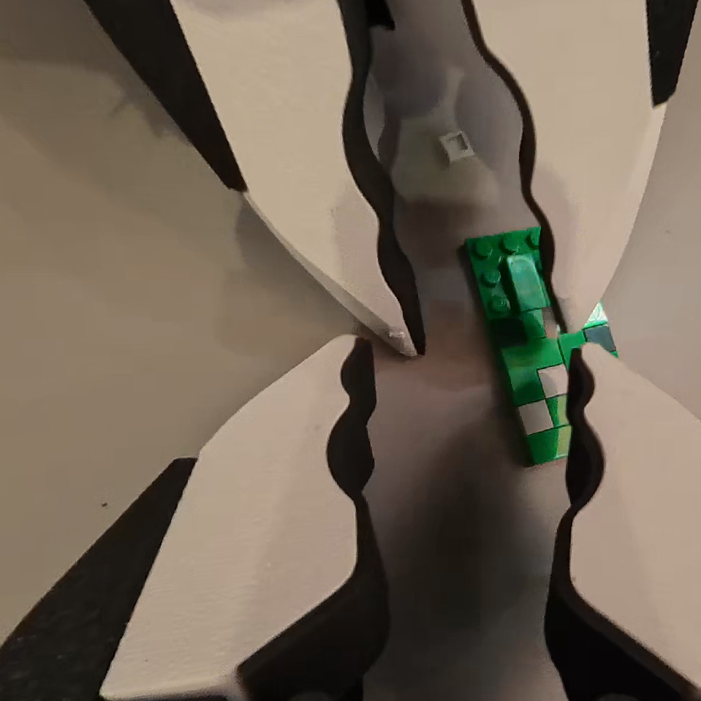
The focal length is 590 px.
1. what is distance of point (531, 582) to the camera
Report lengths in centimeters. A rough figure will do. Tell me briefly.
Roughly 14 cm from the viewpoint.
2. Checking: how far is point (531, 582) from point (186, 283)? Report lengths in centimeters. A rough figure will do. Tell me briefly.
~11 cm
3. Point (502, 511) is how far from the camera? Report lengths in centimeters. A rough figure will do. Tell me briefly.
Approximately 14 cm.
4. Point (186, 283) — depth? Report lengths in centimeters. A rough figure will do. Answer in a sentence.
The depth is 16 cm.
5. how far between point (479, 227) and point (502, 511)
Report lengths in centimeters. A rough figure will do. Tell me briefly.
About 8 cm apart.
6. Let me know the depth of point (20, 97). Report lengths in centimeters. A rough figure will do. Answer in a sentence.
Point (20, 97) sits about 17 cm away.
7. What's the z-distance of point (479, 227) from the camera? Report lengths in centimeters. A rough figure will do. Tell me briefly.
Roughly 17 cm from the viewpoint.
